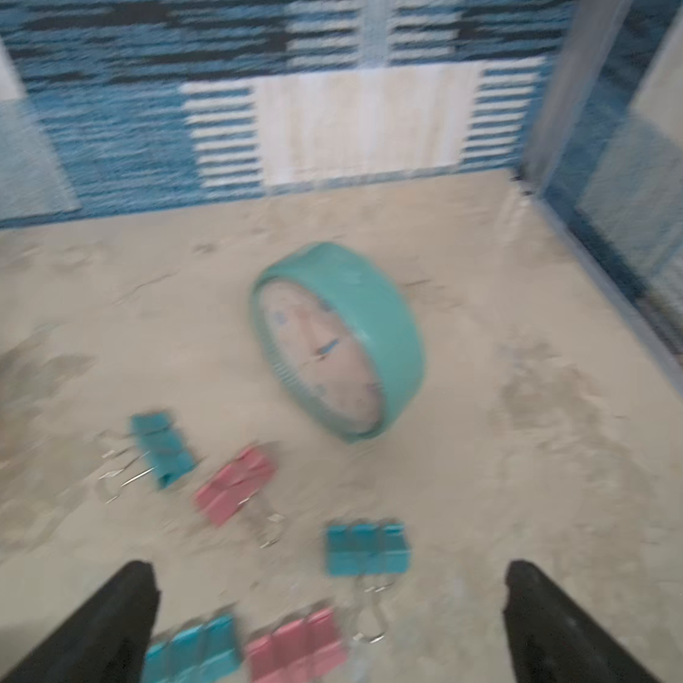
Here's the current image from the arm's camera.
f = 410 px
To slide the pink clip at (298, 651) until it touches the blue clip at (188, 661), which way, right or left, must the pink clip at (298, 651) be pushed as seen in the image?
A) left
B) right
-> A)
If a vertical line is drawn on the image halfway between the pink clip at (298, 651) and the blue clip at (188, 661), is the pink clip at (298, 651) to its left or right?
A) left
B) right
-> B)
